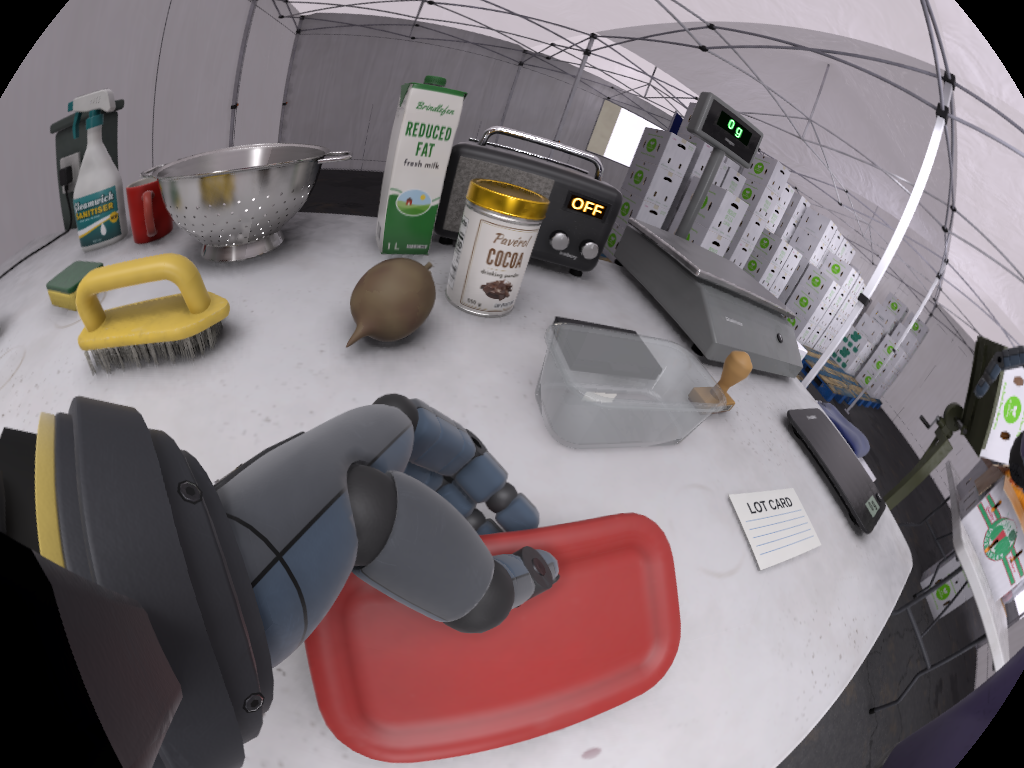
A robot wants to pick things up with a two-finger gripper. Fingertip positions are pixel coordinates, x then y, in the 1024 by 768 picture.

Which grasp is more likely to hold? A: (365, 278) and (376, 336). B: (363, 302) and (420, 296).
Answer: A

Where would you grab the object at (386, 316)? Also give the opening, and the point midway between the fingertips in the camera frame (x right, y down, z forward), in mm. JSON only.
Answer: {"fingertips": [[349, 291], [434, 314]], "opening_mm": 77, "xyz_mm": [-99, -66, 271]}

